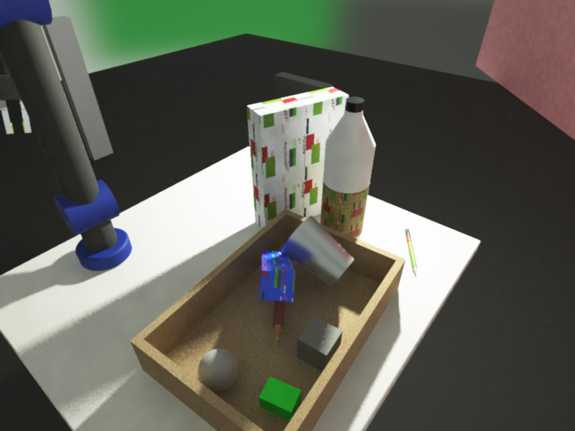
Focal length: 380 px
(1) Of the cup at column 317, row 251 and the box at column 276, row 277, which sits deeper in the scene?
Solution: the cup
(2) Would you say the spot at column 300, row 343 sits under 30 cm away from the camera?
Solution: no
(3) Need to know if the block at column 279, row 399 is further from the camera than the bottle at column 347, row 171.
Solution: no
(4) I want the one farther from the camera, the spot at column 492, row 333 or the spot at column 182, row 337.
Solution: the spot at column 492, row 333
(5) What depth does the camera see the spot at column 200, row 276 at?
Solution: 73.4 cm
(6) Please give distance of the bottle at column 347, row 171 from the block at column 279, row 399.
Solution: 37.4 cm
(7) Tell me the distance from the viewpoint to the spot at column 392, row 269.
Solution: 64.4 cm
